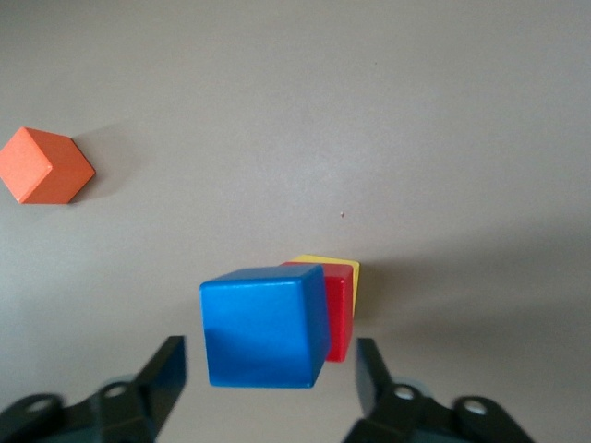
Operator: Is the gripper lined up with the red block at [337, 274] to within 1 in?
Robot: No
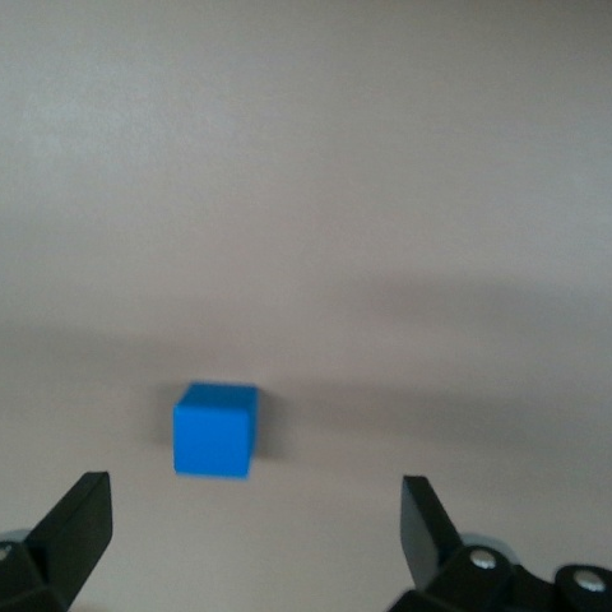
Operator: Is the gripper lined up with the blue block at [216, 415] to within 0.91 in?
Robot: No
